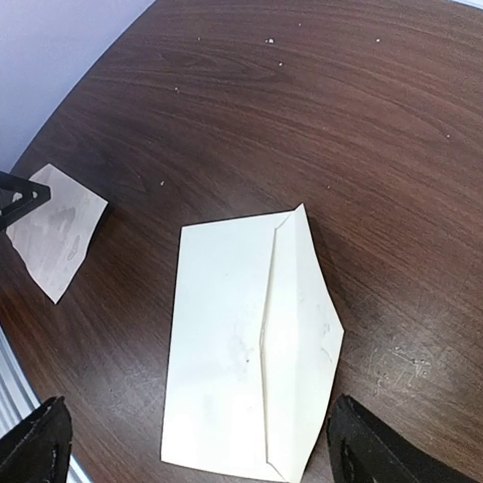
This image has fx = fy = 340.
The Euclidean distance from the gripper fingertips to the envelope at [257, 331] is 17.4 centimetres.
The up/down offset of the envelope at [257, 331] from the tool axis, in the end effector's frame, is 8.3 centimetres down.
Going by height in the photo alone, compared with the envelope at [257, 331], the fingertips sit lower.
